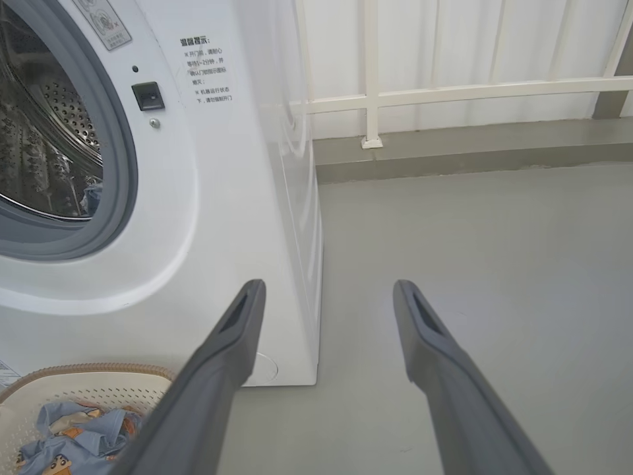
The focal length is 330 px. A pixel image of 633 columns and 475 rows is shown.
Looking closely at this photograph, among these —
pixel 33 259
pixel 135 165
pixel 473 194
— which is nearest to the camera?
pixel 135 165

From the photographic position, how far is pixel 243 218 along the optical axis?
33.0cm

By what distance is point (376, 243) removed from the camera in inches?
32.10

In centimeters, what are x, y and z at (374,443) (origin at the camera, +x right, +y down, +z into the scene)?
(8.6, 29.9, 46.3)

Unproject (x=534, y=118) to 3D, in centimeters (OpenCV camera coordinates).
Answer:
(78.7, -42.8, 113.5)

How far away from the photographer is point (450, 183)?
3.260 feet

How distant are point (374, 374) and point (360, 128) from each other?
851 mm

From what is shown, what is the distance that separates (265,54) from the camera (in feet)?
0.978

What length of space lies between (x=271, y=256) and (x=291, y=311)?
0.314ft

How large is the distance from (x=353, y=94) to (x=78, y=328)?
936 millimetres

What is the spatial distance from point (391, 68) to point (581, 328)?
0.846m

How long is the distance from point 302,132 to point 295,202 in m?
0.177

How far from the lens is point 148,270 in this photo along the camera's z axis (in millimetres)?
402

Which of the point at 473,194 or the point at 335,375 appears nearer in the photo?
the point at 335,375

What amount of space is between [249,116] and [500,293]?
2.001 ft

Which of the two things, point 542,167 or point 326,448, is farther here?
point 542,167

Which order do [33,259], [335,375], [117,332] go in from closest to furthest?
[33,259] < [117,332] < [335,375]

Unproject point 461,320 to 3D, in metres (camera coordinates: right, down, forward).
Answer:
(0.278, 0.158, 0.608)

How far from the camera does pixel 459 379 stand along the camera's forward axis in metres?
0.069

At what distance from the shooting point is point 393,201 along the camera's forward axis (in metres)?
0.954

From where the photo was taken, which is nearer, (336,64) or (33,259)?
(33,259)

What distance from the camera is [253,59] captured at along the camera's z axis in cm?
25.9

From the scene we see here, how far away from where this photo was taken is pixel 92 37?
0.828 ft
